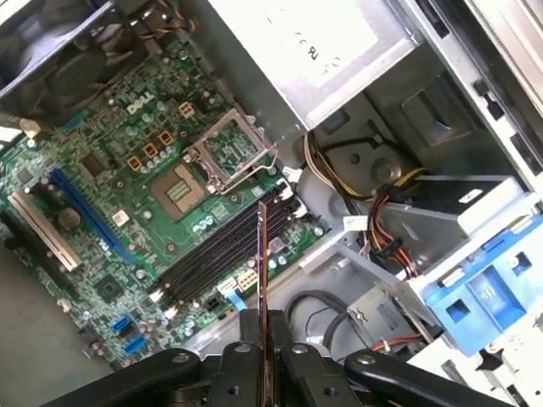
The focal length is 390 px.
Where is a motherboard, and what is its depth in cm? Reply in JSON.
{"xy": [124, 206], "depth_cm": 36.1}
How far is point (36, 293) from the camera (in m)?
0.36
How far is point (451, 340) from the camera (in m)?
0.22
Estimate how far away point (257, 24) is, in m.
0.21
